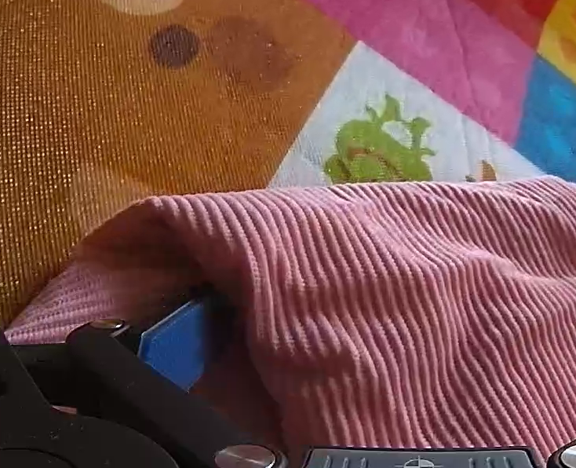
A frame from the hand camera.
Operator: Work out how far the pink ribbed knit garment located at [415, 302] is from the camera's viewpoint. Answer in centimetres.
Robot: roughly 14cm
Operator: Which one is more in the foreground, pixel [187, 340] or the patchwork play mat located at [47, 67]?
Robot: pixel [187, 340]
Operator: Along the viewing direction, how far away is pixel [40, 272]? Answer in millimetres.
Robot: roughly 154mm
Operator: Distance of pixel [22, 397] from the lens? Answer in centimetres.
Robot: roughly 8cm
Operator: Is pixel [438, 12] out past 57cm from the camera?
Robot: nope
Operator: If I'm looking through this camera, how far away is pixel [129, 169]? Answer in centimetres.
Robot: roughly 18cm
